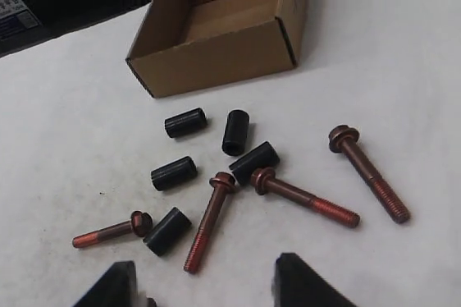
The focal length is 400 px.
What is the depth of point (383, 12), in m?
0.326
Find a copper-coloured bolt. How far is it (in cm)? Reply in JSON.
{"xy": [139, 225], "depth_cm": 29.1}
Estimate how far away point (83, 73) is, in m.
0.503
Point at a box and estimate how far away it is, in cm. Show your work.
Pixel: (193, 44)
Edges: (130, 48), (299, 48)
Size in pixels = 299 − 130 = 169 px
True size ≈ 15.4 cm
Distance from the camera = focal length × true size ÷ size in pixels = 400 × 15.4 ÷ 169 = 36.4 cm
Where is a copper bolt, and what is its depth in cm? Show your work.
Pixel: (343, 135)
Edges: (334, 129), (410, 214)
Size in pixels = √((410 − 334)² + (214 − 129)²) = 114 px
True size ≈ 7.2 cm
Distance from the camera = focal length × true size ÷ size in pixels = 400 × 7.2 ÷ 114 = 25.3 cm
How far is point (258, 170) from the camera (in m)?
0.270
